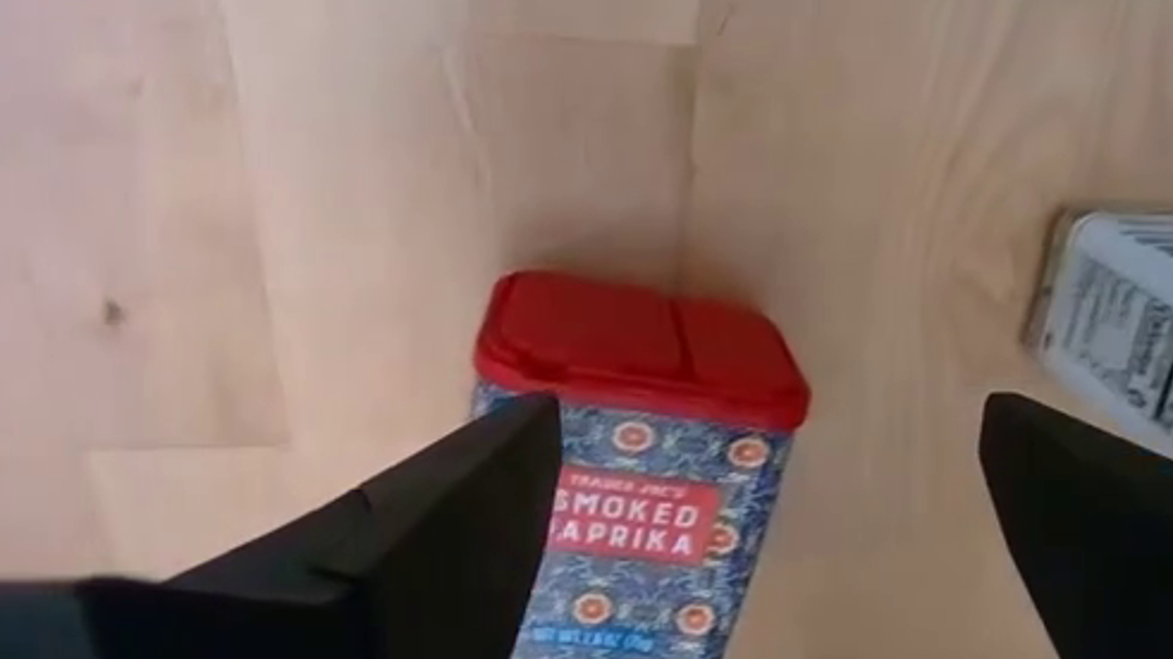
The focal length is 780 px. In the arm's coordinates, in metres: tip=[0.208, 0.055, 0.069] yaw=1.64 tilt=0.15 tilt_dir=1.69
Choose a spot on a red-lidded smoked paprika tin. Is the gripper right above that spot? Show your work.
Red-lidded smoked paprika tin: pixel (667, 368)
Where the gripper would land: (696, 267)
Offset right in the picture ≈ -0.011 m
Offset up in the picture ≈ -0.006 m
Picture right, in the arm's axes = (cos(yaw), sin(yaw)) = (cos(1.64), sin(1.64)) = (-0.069, 0.998)
Picture up, in the arm's axes = (-sin(yaw), cos(yaw)) = (-0.998, -0.069)
Move = offset right × picture right + offset up × picture up = -0.011 × (-0.069, 0.998) + (-0.006) × (-0.998, -0.069) = (0.007, -0.011) m
New position = tip + move = (0.208, 0.055) + (0.007, -0.011) = (0.215, 0.044) m
Length of the move = √(0.007² + (-0.011)²) = 0.013 m
Lined up (within 0.02 m)? 0.013 < 0.02, so yes
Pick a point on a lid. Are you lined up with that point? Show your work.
Lid: pixel (615, 345)
Where the gripper would land: (696, 267)
Offset right in the picture ≈ -0.020 m
Offset up in the picture ≈ -0.005 m
Picture right, in the arm's axes = (cos(yaw), sin(yaw)) = (cos(1.64), sin(1.64)) = (-0.069, 0.998)
Picture up, in the arm's axes = (-sin(yaw), cos(yaw)) = (-0.998, -0.069)
Move = offset right × picture right + offset up × picture up = -0.020 × (-0.069, 0.998) + (-0.005) × (-0.998, -0.069) = (0.006, -0.020) m
New position = tip + move = (0.208, 0.055) + (0.006, -0.020) = (0.214, 0.035) m
Length of the move = √(0.006² + (-0.020)²) = 0.021 m
Lined up (within 0.02 m)? 0.021 ≥ 0.02, so no
